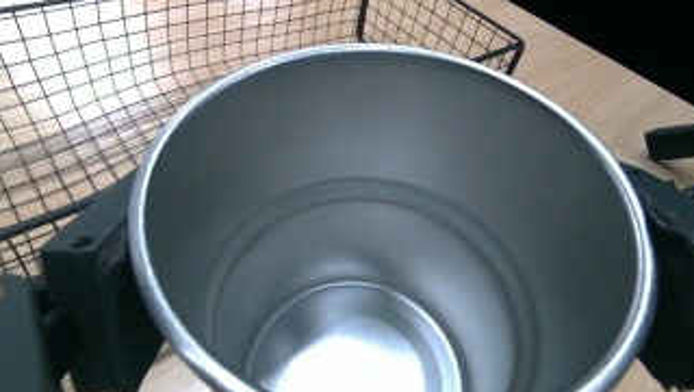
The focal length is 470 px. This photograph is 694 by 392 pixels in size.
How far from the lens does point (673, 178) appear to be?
1.141 feet

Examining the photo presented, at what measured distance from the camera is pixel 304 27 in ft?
1.36

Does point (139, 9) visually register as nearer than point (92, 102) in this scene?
No

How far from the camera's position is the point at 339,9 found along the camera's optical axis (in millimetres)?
402

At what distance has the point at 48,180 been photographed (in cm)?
26.5

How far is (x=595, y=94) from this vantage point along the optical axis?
1.335ft

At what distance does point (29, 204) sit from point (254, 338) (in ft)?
0.67

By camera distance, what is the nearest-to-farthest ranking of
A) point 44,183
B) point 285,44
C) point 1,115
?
point 44,183 → point 1,115 → point 285,44

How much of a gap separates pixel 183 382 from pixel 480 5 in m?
0.46

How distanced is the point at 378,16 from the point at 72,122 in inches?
10.94

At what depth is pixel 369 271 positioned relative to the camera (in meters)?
0.13

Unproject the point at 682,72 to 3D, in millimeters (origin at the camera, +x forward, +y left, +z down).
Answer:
(788, -573, -212)

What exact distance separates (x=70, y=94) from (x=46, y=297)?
10.84 inches

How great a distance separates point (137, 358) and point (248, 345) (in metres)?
0.04

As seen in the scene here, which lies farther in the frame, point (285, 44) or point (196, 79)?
point (285, 44)

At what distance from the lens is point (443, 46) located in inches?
16.85

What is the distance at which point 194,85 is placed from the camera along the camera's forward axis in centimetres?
34.5

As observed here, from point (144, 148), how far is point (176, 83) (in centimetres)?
7.2

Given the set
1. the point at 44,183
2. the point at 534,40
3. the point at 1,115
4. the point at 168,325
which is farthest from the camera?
the point at 534,40

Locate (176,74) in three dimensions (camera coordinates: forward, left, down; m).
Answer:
(0.349, 0.127, -0.090)

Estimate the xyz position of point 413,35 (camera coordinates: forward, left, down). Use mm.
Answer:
(431, -61, -148)

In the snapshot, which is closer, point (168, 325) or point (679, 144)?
point (168, 325)

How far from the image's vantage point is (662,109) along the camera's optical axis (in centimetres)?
40.6
